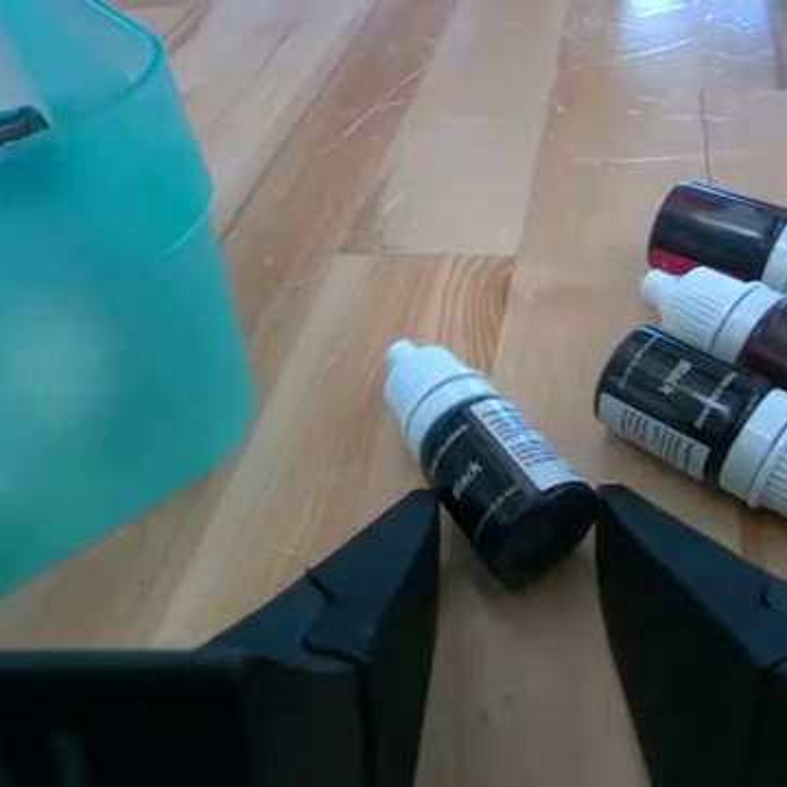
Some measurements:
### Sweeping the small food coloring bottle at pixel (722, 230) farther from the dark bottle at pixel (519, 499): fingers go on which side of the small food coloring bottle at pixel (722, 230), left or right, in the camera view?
left

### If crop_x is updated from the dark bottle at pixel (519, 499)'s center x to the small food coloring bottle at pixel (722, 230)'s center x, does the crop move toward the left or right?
right

